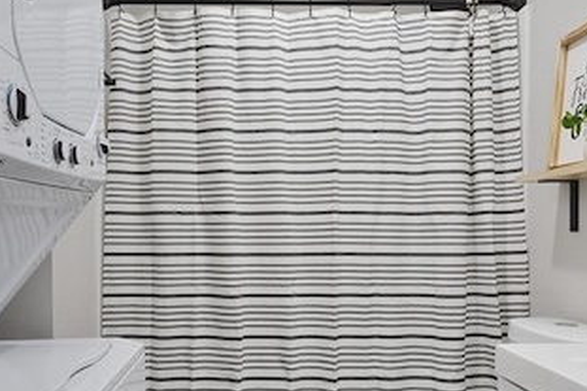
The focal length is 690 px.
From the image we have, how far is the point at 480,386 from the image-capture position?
2449mm

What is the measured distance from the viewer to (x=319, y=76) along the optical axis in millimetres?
2419

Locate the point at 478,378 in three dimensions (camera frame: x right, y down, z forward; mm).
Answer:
(653, 649, 2448)

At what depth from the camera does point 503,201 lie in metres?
2.48

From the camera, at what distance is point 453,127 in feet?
8.06

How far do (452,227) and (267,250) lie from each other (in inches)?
25.4

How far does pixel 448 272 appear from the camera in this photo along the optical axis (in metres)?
2.40

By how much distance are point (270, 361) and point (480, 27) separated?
1394mm

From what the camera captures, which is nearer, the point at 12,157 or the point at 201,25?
the point at 12,157

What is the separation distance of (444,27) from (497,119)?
38 centimetres

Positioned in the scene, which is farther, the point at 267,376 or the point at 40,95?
the point at 267,376

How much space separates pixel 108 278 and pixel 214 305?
37cm

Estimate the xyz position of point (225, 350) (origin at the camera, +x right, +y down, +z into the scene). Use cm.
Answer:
(-23, 53, 235)

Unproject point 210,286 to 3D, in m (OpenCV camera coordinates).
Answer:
(-0.29, 0.31, 2.35)

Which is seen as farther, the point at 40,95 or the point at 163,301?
the point at 163,301

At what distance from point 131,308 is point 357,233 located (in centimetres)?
81

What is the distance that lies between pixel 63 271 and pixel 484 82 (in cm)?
157

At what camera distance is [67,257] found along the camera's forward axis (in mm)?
1973

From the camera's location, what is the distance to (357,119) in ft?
7.93

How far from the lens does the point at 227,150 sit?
93.1 inches

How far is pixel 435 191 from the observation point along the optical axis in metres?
2.42
